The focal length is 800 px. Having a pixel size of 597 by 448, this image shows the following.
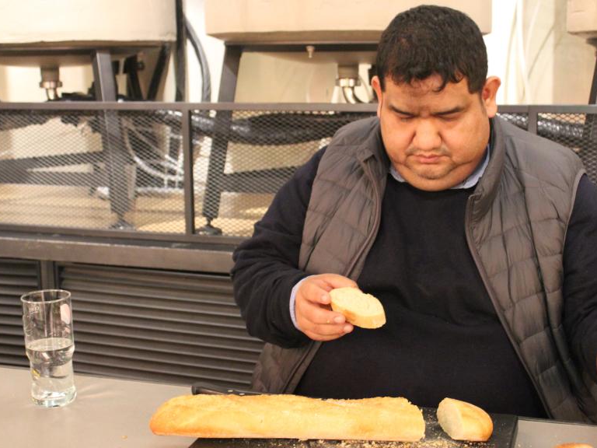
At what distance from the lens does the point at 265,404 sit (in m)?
0.88

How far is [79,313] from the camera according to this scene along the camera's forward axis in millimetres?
2113

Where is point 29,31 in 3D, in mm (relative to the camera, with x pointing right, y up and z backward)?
(-704, 504, -2108)

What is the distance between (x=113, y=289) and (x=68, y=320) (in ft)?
3.47

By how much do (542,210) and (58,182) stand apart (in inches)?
52.5

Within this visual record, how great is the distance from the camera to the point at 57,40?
212 cm

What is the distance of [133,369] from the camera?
81.1 inches

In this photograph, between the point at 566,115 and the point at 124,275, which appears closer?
the point at 566,115

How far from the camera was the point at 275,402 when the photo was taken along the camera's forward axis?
0.89 meters

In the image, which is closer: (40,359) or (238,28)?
(40,359)

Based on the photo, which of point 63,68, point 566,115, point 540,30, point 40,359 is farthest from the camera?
point 63,68

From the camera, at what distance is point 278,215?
4.31ft

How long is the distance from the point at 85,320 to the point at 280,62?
1.36 m

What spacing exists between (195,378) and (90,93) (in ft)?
4.52

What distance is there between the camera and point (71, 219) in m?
2.10

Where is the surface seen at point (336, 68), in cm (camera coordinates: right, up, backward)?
(14, 58, -298)

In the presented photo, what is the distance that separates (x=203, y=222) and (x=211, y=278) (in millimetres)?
144

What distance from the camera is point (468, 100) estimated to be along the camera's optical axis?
1.09 metres

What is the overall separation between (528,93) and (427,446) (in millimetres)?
2171

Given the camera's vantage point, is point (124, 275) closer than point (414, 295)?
No

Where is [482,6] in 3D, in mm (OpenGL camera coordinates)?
(449, 530, -1927)

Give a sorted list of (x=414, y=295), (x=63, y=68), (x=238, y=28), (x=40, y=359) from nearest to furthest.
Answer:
(x=40, y=359), (x=414, y=295), (x=238, y=28), (x=63, y=68)

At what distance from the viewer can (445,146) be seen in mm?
1106
